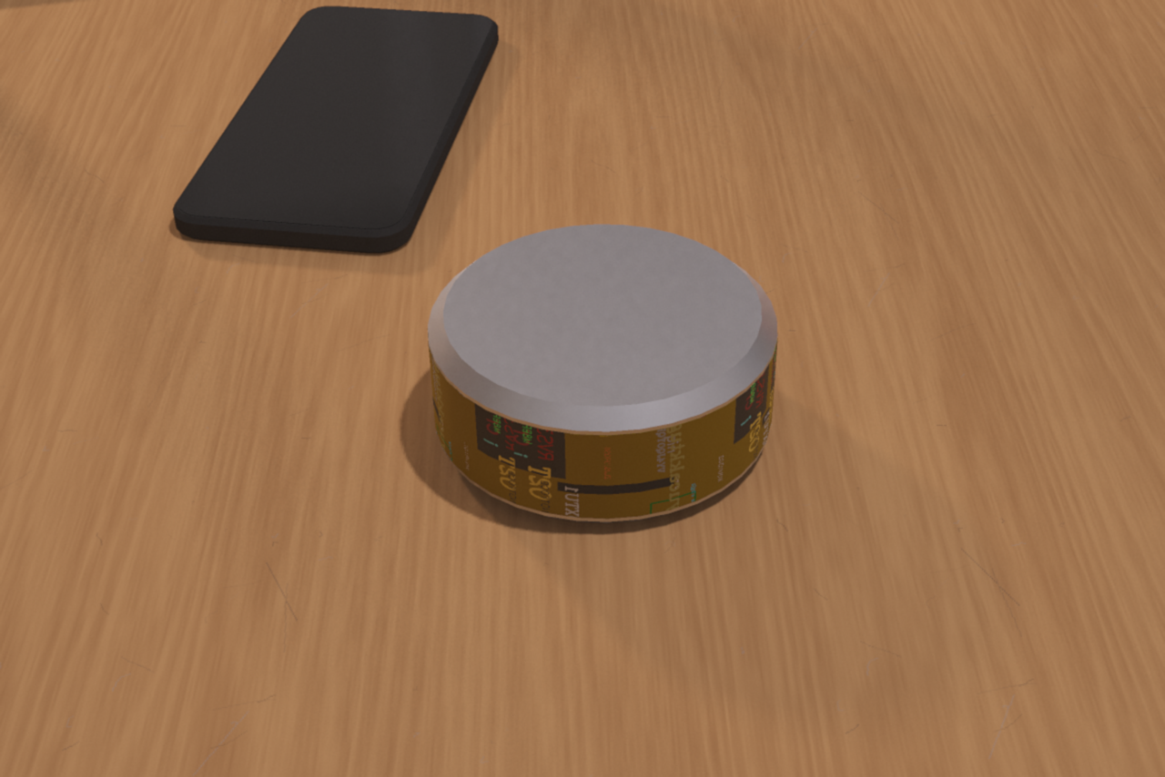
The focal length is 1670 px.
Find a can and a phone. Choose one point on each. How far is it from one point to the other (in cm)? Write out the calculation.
Can: pixel (602, 372), depth ≈ 38.4 cm
Phone: pixel (342, 132), depth ≈ 53.1 cm
Difference across the image ≈ 11.2 cm
Depth difference = 53.1 - 38.4 = 14.7 cm
Straight-line distance = √(difference across the image² + depth difference²) = √(11.2² + 14.7²) = 18.5 cm
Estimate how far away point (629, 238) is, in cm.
43.0
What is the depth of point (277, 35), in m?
0.607
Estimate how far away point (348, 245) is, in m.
0.488
